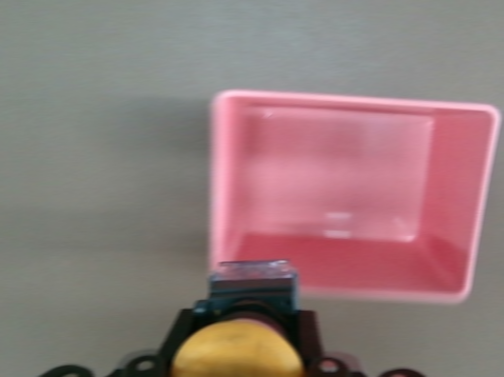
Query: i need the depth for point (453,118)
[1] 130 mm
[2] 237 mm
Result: [2]
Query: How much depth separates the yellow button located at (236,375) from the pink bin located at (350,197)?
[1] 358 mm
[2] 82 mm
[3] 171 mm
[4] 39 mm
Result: [3]
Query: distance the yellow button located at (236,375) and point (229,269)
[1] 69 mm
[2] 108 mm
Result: [1]
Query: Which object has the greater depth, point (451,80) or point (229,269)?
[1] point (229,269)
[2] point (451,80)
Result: [2]
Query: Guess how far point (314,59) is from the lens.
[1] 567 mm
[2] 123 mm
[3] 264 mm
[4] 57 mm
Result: [3]
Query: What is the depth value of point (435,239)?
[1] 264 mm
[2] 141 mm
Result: [1]
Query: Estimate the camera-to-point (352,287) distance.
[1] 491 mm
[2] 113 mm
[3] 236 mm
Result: [3]
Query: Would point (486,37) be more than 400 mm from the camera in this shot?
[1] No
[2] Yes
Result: [1]
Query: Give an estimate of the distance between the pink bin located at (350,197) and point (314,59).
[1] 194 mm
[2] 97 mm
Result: [2]
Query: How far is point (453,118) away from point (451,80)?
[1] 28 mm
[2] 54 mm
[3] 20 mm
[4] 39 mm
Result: [4]
